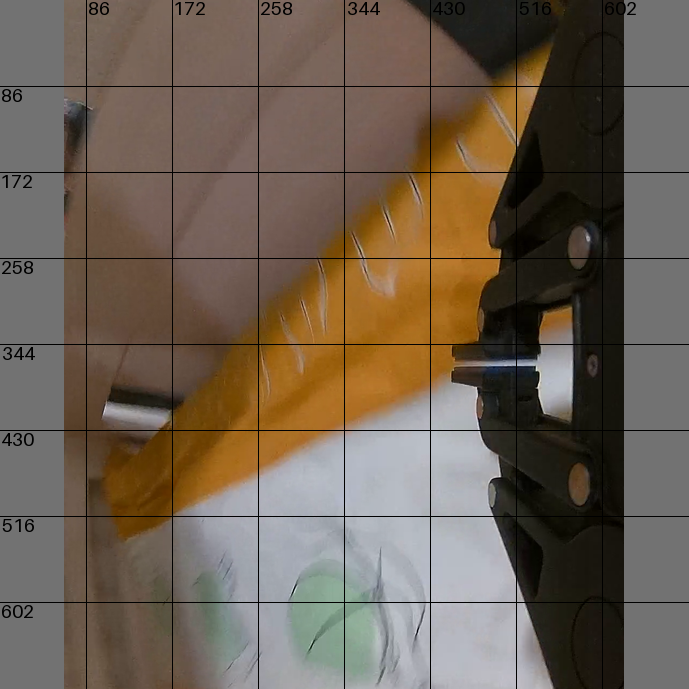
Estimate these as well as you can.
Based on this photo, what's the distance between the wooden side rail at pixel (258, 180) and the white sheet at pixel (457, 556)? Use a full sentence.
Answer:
The direct distance between the wooden side rail at pixel (258, 180) and the white sheet at pixel (457, 556) works out to 32.8 cm.
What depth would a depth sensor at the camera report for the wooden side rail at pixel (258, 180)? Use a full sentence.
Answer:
The distance from the camera to the wooden side rail at pixel (258, 180) is 32.4 cm.
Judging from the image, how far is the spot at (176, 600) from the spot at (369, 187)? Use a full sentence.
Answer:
The vector from the spot at (176, 600) to the spot at (369, 187) has a length of 70.6 cm.
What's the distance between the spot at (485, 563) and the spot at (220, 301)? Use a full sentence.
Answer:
The 3D distance between the spot at (485, 563) and the spot at (220, 301) comes to 39.5 cm.
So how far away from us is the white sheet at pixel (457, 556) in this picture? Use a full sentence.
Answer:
The camera sees the white sheet at pixel (457, 556) at a depth of 21.7 cm.
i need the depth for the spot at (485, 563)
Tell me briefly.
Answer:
The spot at (485, 563) sits 20.2 cm from the camera.
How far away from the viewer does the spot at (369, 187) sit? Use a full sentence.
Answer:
Along the camera's viewing axis, the spot at (369, 187) is 34.4 cm out.
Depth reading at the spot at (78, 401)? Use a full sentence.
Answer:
The distance from the camera to the spot at (78, 401) is 64.0 cm.
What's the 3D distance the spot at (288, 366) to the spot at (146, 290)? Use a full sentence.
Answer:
The spot at (146, 290) lies at a distance from the spot at (288, 366) of about 20.9 cm.
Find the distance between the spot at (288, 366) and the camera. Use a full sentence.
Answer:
The range from the camera to the spot at (288, 366) is 35.3 cm.
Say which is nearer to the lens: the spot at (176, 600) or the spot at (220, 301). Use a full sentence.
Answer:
In the comparison between the spot at (176, 600) and the spot at (220, 301), the closer to the camera is the spot at (220, 301).
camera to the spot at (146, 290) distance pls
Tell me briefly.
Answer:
The spot at (146, 290) is at a depth of 42.1 cm.
